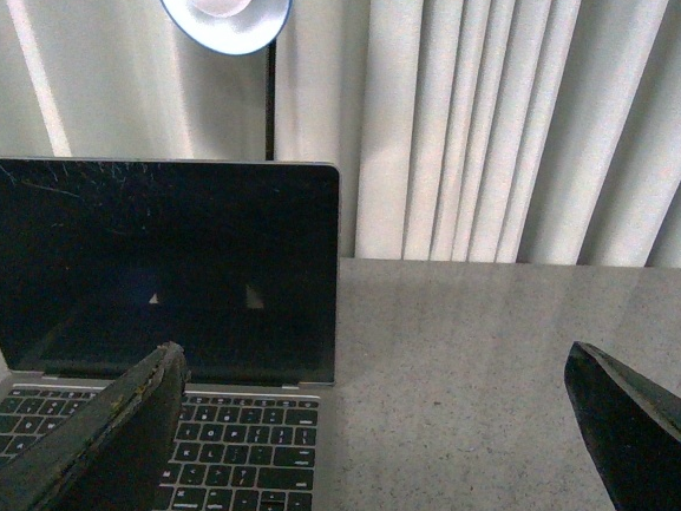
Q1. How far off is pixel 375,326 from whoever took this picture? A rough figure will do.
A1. 52 centimetres

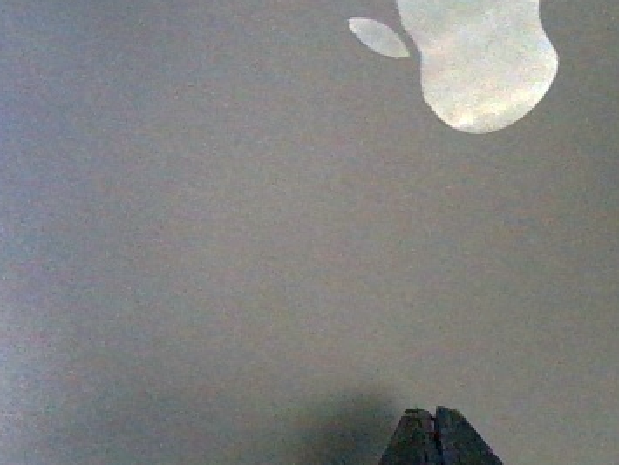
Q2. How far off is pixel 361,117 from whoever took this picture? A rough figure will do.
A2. 11 centimetres

